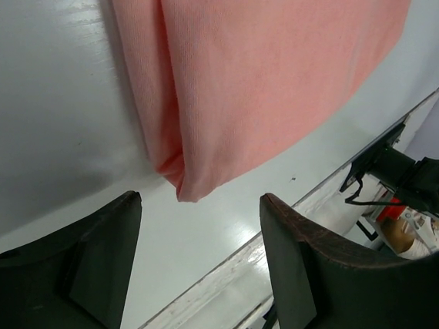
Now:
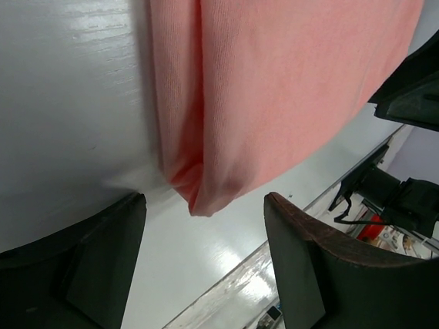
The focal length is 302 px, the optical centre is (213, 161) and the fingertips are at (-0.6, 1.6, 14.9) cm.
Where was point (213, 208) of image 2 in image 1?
[198, 195]
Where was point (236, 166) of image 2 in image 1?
[217, 156]
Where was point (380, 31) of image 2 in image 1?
[366, 15]
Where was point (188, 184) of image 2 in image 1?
[175, 172]
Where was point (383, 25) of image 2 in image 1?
[369, 8]
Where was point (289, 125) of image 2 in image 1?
[271, 113]
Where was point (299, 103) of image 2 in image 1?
[280, 91]
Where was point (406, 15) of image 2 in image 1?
out of view
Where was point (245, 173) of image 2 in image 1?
[227, 162]
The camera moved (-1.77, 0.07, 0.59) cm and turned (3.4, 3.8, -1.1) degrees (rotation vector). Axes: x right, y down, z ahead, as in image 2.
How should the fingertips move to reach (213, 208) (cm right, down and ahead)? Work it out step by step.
Same point in image 1: (198, 195)
Lens distortion: small
Without the rotation = (198, 195) rotated by (-3.4, -3.8, 1.1) degrees = (177, 213)
Disparity in x = 177 - 213 = -36 px
Pixels from centre = 177 - 213 = -36 px
Depth = (focal length * move right - pixels from centre * move ahead) / disparity = (302 * (-1.77) - (-36) * 0.59) / (-36) = (-534.54 - (-21.24)) / (-36) = -513.3 / (-36) = 14.3 cm
Right of the camera = (x - centre x) * depth / focal length = (213 - 213) * 14.3 / 302 = 0.0 cm
Down from the camera = (y - centre y) * depth / focal length = (208 - 161) * 14.3 / 302 = 2.2 cm
Offset = (right, down, depth) - fingertips = (0.0, 2.2, 14.3) - (-0.6, 1.6, 14.9) = (0.6, 0.6, -0.6) cm
Between the fingers? yes
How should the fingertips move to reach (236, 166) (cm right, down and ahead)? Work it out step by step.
Same point in image 1: (217, 156)
Lens distortion: small
Without the rotation = (217, 156) rotated by (-3.4, -3.8, 1.1) degrees = (197, 174)
Disparity in x = 197 - 236 = -39 px
Pixels from centre = 197 - 213 = -16 px
Depth = (focal length * move right - pixels from centre * move ahead) / disparity = (302 * (-1.77) - (-16) * 0.59) / (-39) = (-534.54 - (-9.44)) / (-39) = -525.1 / (-39) = 13.5 cm
Right of the camera = (x - centre x) * depth / focal length = (236 - 213) * 13.5 / 302 = 1.0 cm
Down from the camera = (y - centre y) * depth / focal length = (166 - 161) * 13.5 / 302 = 0.2 cm
Offset = (right, down, depth) - fingertips = (1.0, 0.2, 13.5) - (-0.6, 1.6, 14.9) = (1.6, -1.4, -1.4) cm
Between the fingers? no
